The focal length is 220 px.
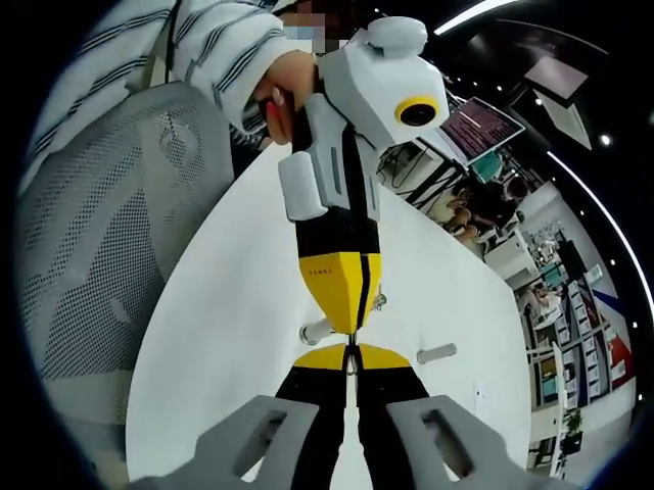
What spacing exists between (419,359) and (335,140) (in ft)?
1.084

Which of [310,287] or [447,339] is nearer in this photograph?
[310,287]

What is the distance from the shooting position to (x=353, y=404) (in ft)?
0.696

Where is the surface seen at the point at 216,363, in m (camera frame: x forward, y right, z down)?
(0.166, -0.123, 0.112)

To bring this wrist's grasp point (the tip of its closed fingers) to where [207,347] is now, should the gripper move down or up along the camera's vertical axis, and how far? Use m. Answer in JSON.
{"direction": "down", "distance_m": 0.035}

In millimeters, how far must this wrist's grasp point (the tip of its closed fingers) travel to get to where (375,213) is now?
91

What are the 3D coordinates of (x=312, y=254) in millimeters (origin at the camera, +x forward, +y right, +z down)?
(104, -14, 2)

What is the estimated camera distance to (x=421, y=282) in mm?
412

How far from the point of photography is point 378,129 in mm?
124

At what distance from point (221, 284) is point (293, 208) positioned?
17.0 centimetres

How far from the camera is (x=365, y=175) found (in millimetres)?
139

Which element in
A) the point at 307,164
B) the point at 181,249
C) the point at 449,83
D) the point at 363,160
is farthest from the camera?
the point at 449,83

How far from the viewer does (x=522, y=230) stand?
391.2cm

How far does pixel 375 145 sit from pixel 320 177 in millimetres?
77

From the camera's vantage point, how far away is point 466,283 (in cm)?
52.9

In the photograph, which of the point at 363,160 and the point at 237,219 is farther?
the point at 237,219

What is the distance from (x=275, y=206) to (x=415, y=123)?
25.1 centimetres

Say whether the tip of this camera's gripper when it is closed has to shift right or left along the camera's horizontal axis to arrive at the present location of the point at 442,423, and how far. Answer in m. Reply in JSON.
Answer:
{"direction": "right", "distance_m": 0.026}

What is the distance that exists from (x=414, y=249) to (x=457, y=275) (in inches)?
6.90

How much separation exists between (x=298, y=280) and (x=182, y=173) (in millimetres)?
203

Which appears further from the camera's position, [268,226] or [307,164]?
[268,226]

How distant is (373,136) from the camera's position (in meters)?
0.133

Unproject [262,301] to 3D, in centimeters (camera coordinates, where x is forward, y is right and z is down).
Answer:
(23.1, -9.0, 5.9)

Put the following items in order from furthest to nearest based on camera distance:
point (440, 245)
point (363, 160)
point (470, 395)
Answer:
point (440, 245) → point (470, 395) → point (363, 160)

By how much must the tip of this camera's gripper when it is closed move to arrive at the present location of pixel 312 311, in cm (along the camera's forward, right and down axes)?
(13.2, -4.0, 1.4)

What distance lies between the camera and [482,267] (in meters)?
0.681

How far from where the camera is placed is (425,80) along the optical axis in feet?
0.273
